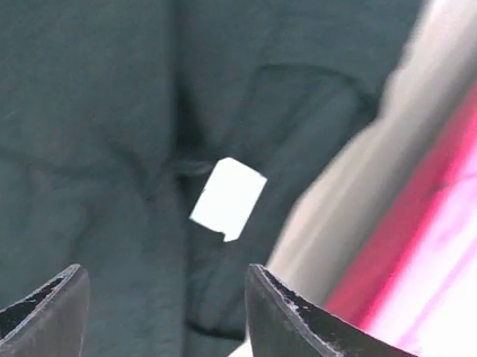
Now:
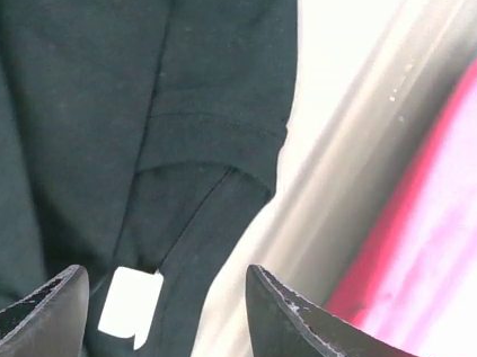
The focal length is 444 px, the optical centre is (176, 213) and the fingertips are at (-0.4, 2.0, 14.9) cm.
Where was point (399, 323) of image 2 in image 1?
[470, 218]
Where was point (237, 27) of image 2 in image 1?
out of view
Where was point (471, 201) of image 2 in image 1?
out of view
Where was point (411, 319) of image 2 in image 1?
out of view
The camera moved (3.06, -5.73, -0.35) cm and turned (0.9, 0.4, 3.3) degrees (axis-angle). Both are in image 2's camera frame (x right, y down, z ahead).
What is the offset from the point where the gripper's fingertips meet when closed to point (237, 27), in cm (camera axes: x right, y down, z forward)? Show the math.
In image 1: out of view, so can't triangulate
Depth ≈ 18.0 cm
Right of the camera = (x - centre x) * depth / focal length = (237 - 176) * 18.0 / 444 = 2.5 cm
Down from the camera = (y - centre y) * depth / focal length = (27 - 213) * 18.0 / 444 = -7.5 cm
Offset = (right, down, depth) - fingertips = (2.5, -7.5, 18.0) - (-0.4, 2.0, 14.9) = (2.9, -9.5, 3.1) cm
If I closed now, would that point be between the fingertips? no
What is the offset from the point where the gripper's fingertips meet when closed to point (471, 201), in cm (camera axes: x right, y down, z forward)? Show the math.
In image 1: out of view, so can't triangulate
Depth ≈ 20.9 cm
Right of the camera ≈ 14.1 cm
Down from the camera ≈ -0.6 cm
Offset = (right, down, depth) - fingertips = (14.1, -0.6, 20.9) - (-0.4, 2.0, 14.9) = (14.5, -2.6, 6.0) cm
If I closed now, would that point be between the fingertips? no
